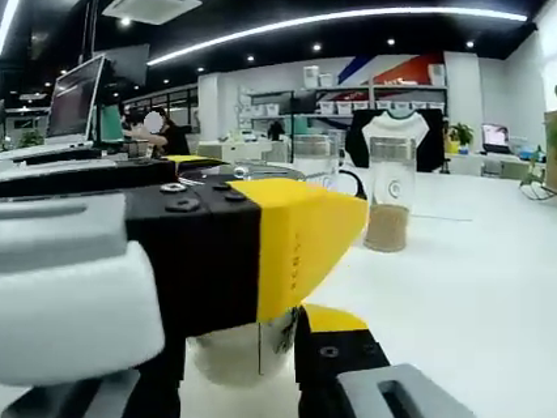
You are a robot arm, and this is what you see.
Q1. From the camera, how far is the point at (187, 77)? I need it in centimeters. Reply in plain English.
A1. Relative to the camera, the point at (187, 77) sits at a depth of 492 centimetres.

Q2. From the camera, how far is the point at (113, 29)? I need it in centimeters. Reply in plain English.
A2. Relative to the camera, the point at (113, 29) sits at a depth of 293 centimetres.

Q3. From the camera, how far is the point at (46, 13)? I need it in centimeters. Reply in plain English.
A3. Relative to the camera, the point at (46, 13) sits at a depth of 181 centimetres.

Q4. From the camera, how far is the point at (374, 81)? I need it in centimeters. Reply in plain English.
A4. Relative to the camera, the point at (374, 81) sits at a depth of 464 centimetres.

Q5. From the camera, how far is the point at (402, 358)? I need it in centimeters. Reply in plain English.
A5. Relative to the camera, the point at (402, 358) sits at a depth of 14 centimetres.

